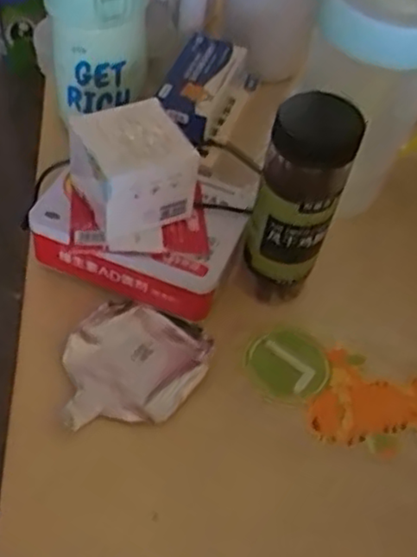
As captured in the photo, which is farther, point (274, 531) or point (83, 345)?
point (83, 345)

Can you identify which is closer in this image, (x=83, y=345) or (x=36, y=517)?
(x=36, y=517)

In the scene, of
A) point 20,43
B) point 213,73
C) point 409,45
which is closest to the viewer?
point 409,45

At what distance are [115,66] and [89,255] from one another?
0.154m

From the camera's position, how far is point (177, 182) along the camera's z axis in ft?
1.495

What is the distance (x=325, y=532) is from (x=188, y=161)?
0.254m

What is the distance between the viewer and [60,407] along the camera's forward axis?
0.442 metres

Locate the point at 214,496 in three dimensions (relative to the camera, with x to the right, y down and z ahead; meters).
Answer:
(0.004, 0.138, 0.417)

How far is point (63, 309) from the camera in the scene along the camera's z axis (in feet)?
1.612

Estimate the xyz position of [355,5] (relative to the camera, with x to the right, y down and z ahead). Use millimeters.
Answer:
(88, -164, 430)

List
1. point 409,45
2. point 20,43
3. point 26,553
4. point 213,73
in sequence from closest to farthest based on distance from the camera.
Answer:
1. point 26,553
2. point 409,45
3. point 213,73
4. point 20,43

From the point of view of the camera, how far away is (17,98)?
1286mm

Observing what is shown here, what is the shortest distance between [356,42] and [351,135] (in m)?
0.079

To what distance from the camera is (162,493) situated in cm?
41.0

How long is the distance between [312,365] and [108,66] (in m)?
0.273

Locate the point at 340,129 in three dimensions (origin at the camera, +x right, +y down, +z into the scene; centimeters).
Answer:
(7.8, -8.8, 41.7)

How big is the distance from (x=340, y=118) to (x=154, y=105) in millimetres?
127

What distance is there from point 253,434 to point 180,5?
15.71 inches

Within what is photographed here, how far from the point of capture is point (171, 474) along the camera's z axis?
1.373 feet

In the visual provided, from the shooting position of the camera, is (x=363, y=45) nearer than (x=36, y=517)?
No

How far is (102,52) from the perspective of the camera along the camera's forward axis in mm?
512

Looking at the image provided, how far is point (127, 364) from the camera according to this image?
47.2 centimetres

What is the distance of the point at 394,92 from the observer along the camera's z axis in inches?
18.30
